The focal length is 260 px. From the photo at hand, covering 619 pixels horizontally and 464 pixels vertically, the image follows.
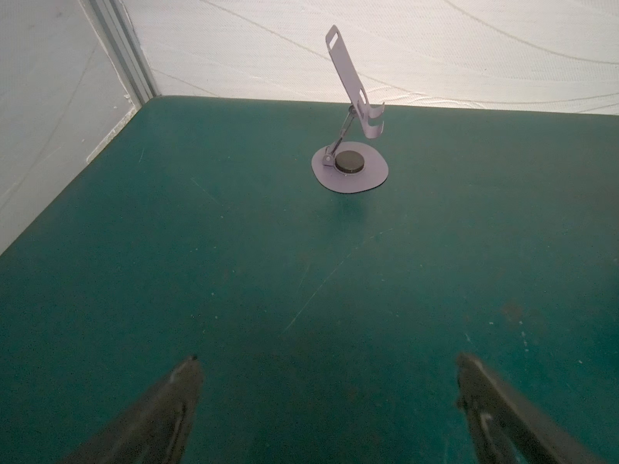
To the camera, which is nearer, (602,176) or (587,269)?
(587,269)

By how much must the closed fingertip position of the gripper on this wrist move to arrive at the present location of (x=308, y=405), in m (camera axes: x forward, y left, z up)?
(0.059, 0.006, -0.046)

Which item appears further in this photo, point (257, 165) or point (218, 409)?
point (257, 165)

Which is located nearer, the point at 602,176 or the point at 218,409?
the point at 218,409

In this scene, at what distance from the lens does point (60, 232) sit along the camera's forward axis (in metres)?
0.251

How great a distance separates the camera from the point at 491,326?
173mm

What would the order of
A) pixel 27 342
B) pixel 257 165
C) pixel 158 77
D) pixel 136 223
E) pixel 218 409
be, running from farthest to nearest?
pixel 158 77
pixel 257 165
pixel 136 223
pixel 27 342
pixel 218 409

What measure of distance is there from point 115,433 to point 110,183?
29.7 centimetres

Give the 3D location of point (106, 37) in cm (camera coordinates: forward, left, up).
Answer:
(35.9, 26.6, 24.1)

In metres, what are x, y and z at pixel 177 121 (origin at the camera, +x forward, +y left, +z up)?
(0.376, 0.182, 0.145)

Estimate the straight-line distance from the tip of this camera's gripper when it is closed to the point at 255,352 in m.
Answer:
0.092

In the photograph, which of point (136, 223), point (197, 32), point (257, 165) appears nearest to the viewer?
point (136, 223)

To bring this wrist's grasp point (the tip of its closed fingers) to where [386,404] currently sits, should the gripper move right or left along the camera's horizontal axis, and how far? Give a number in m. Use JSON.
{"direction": "right", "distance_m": 0.039}

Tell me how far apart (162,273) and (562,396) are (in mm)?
282

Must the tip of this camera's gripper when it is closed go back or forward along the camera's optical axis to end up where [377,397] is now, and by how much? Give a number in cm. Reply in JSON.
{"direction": "forward", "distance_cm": 5.9}

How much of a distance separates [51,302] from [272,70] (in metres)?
0.329

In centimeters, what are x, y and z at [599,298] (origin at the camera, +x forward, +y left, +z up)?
(17.9, -21.8, -4.7)

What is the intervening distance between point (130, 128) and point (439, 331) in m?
0.428

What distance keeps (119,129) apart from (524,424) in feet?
1.571

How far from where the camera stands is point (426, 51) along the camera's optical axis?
320mm

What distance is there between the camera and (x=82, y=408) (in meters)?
0.163

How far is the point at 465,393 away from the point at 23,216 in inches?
14.96

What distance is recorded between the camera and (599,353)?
15.8cm

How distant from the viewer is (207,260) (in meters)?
0.222

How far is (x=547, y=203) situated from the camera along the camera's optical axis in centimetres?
23.9

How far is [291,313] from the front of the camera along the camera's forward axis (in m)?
0.189

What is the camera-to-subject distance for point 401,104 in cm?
36.6
